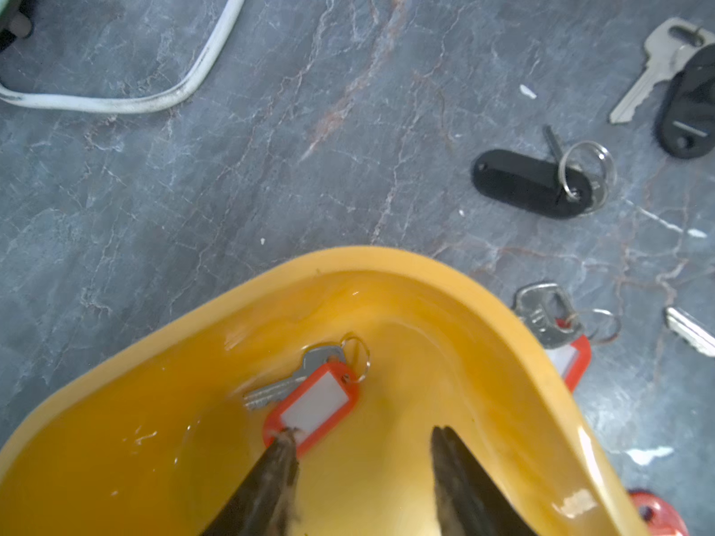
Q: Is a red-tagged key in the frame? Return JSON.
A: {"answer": true}
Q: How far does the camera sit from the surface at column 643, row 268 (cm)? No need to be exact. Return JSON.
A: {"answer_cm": 12}
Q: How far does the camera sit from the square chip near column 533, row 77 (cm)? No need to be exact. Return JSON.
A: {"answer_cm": null}
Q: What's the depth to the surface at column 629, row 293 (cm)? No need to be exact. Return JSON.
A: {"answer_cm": 12}
